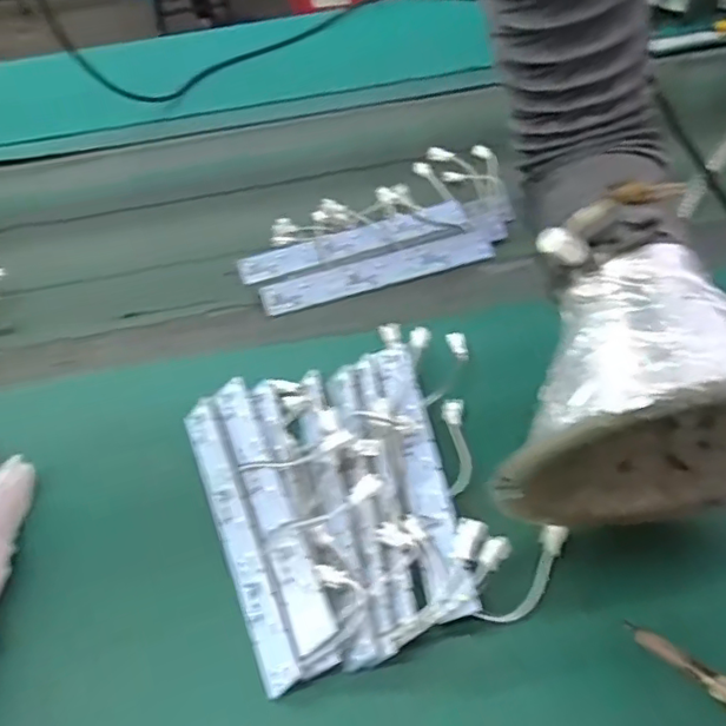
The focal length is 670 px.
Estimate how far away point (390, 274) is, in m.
0.554
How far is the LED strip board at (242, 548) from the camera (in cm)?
39.9
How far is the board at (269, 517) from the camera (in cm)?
40.2
